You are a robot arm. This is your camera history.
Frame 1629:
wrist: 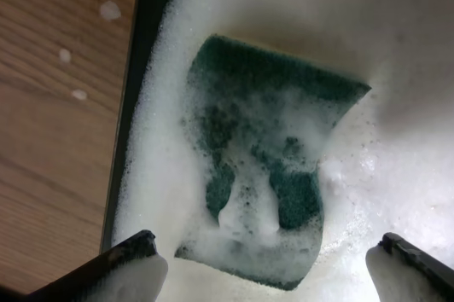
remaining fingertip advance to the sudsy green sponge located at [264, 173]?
3.7 centimeters.
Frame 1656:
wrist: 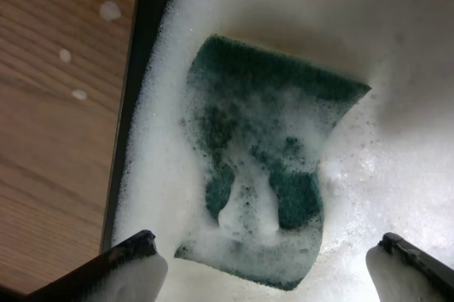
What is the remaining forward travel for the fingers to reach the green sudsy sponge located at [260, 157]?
3.8 centimeters.
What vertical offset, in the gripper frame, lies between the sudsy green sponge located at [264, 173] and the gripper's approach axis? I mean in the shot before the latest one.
0.7 centimeters up.
